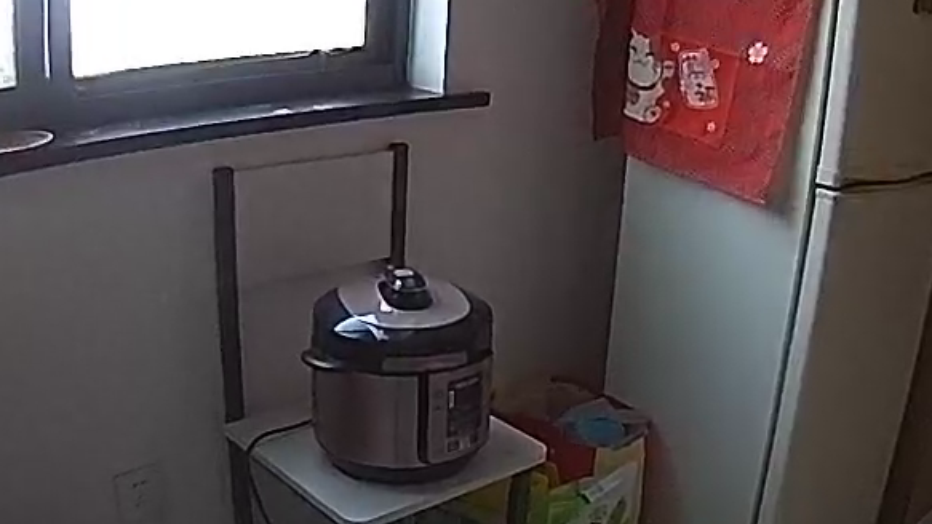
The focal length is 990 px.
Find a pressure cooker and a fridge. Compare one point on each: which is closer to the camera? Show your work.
Pressure cooker: pixel (402, 352), depth ≈ 134.7 cm
Fridge: pixel (766, 329), depth ≈ 170.4 cm
Compare the depths: 134.7 < 170.4
Closer to the camera: pressure cooker
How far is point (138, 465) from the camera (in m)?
1.52
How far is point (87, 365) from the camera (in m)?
1.40
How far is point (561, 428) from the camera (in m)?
1.94
